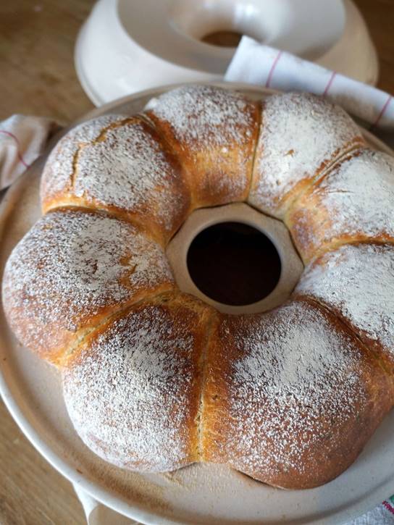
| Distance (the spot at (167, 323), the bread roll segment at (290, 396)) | 8.4 centimetres |
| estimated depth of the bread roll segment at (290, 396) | 41.9 centimetres |
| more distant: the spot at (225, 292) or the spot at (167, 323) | the spot at (225, 292) |
